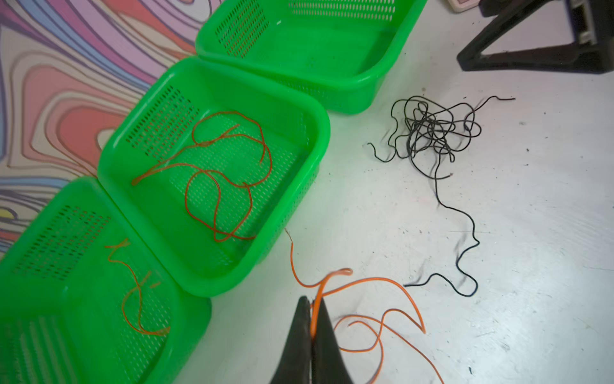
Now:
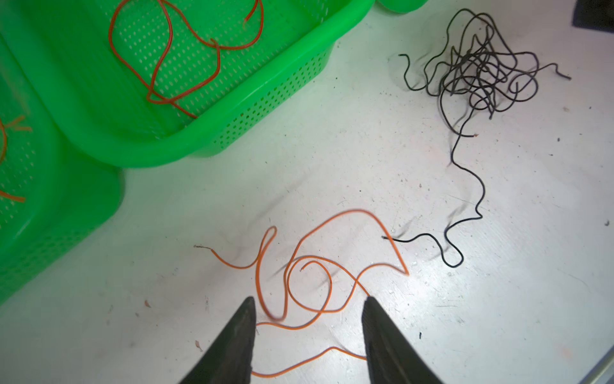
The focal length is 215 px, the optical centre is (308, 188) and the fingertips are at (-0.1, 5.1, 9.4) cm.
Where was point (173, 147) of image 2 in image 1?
[241, 269]
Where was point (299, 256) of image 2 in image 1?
[342, 320]
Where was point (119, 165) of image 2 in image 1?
[212, 296]
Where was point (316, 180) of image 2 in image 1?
[337, 255]
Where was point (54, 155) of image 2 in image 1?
[178, 301]
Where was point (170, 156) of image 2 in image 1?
[240, 277]
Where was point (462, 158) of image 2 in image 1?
[447, 196]
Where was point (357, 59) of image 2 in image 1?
[339, 154]
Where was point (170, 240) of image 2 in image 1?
[247, 336]
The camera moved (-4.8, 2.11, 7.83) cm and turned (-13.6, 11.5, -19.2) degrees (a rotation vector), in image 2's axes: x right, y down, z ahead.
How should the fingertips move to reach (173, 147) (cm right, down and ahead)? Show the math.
In image 1: (241, 269)
Lens distortion: small, but non-square pixels can throw off triangulation
Estimated depth ≈ 13.8 cm
Right of the camera = (x - centre x) * depth / focal length = (173 - 308) * 13.8 / 215 = -8.7 cm
Down from the camera = (y - centre y) * depth / focal length = (147 - 188) * 13.8 / 215 = -2.6 cm
From the fingertips = (right, down, depth) - fingertips = (-8.7, -2.6, 13.8) - (-0.1, 5.1, 9.4) = (-8.6, -7.7, 4.4) cm
Would closing now pinch that exact spot? no
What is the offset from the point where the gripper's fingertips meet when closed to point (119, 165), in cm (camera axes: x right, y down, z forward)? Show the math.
In image 1: (212, 296)
Lens distortion: small, but non-square pixels can throw off triangulation
Estimated depth ≈ 13.6 cm
Right of the camera = (x - centre x) * depth / focal length = (119 - 308) * 13.6 / 215 = -12.0 cm
Down from the camera = (y - centre y) * depth / focal length = (165 - 188) * 13.6 / 215 = -1.5 cm
From the fingertips = (right, down, depth) - fingertips = (-12.0, -1.5, 13.6) - (-0.1, 5.1, 9.4) = (-11.9, -6.6, 4.2) cm
Would closing now pinch that exact spot? no
